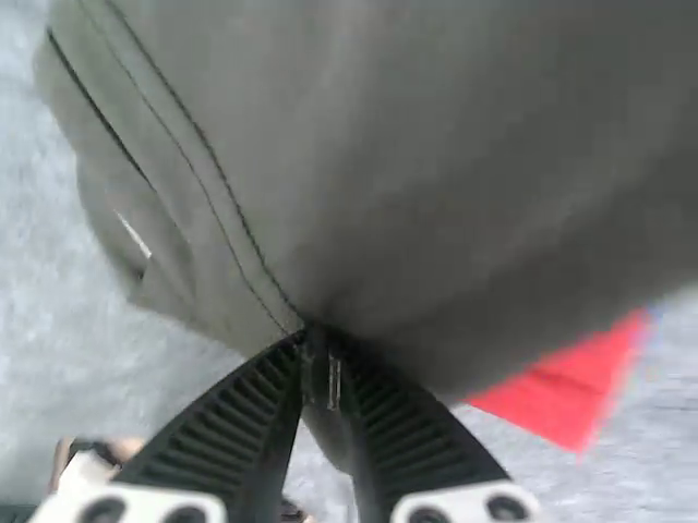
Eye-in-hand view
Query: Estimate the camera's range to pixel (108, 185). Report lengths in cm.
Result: 18.7 cm
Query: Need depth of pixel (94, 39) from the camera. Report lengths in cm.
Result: 16.6 cm
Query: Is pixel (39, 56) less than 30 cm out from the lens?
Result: Yes
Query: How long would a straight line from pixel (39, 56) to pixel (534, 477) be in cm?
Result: 28.9 cm
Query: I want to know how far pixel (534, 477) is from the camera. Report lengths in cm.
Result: 25.7 cm
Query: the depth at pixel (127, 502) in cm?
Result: 7.2 cm
